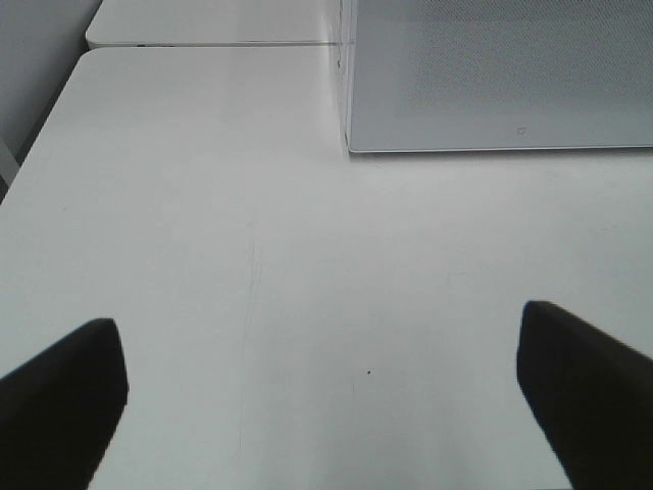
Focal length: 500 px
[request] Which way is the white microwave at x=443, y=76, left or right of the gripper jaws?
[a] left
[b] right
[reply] b
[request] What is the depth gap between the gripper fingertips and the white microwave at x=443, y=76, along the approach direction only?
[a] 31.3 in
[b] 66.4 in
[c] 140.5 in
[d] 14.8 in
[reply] d
